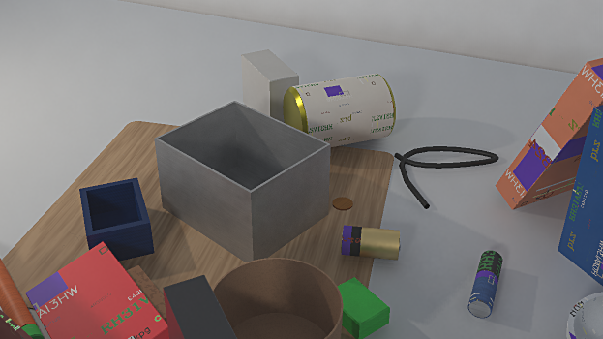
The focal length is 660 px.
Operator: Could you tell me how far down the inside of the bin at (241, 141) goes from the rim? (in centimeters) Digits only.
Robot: 7.8
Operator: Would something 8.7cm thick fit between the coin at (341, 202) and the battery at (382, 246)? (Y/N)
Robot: N.
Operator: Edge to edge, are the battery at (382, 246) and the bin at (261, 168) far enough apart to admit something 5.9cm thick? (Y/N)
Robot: N.
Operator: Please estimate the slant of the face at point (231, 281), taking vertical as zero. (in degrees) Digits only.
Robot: 1
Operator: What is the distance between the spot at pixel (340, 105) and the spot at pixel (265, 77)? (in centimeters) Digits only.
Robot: 10.3
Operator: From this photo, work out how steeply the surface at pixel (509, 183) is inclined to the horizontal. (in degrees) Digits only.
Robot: 90
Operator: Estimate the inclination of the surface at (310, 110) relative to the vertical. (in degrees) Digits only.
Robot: 41
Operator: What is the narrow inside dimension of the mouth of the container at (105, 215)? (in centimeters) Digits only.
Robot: 4.3
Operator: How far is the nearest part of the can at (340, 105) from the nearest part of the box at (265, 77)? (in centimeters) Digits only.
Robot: 1.0
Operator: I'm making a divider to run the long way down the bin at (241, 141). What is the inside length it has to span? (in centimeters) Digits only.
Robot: 12.3
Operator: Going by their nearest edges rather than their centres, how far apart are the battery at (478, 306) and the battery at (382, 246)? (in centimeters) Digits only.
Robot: 6.6
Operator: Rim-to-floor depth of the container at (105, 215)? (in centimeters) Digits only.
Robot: 2.9
